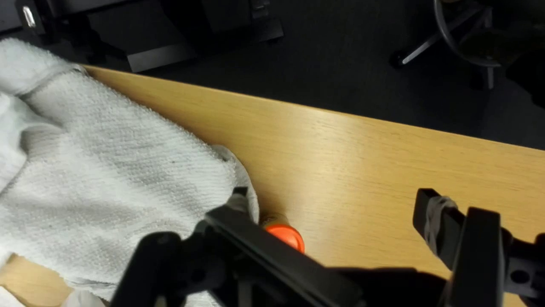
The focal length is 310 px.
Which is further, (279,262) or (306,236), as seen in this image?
(306,236)

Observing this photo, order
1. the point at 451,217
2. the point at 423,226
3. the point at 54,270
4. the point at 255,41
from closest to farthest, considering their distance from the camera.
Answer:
the point at 451,217
the point at 423,226
the point at 54,270
the point at 255,41

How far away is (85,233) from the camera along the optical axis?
12.69 inches

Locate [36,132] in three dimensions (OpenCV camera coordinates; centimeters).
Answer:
(-23.5, -2.2, 30.9)

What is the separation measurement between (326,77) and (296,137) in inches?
40.88

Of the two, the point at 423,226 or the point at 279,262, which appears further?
the point at 423,226

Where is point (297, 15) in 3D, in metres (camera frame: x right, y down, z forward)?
(0.096, -0.568, 1.265)

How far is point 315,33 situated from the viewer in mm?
1284

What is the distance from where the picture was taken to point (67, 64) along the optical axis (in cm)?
30.0

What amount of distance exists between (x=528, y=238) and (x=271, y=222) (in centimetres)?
33.5

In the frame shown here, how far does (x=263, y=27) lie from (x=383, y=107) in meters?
0.612

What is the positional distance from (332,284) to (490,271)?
0.046 meters

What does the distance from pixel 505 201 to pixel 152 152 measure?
418 mm

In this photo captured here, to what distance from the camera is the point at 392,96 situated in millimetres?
1356

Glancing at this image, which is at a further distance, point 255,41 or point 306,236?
point 255,41

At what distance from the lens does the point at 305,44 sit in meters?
1.287

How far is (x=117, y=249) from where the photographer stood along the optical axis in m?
0.341

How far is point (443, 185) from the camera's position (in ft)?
1.226

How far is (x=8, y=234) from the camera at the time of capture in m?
0.299

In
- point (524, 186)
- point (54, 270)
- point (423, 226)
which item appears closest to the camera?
point (423, 226)

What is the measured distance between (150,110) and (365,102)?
3.832 ft

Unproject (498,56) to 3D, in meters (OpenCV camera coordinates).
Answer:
(0.805, -0.354, 1.123)

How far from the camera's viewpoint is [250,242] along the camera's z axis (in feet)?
0.319
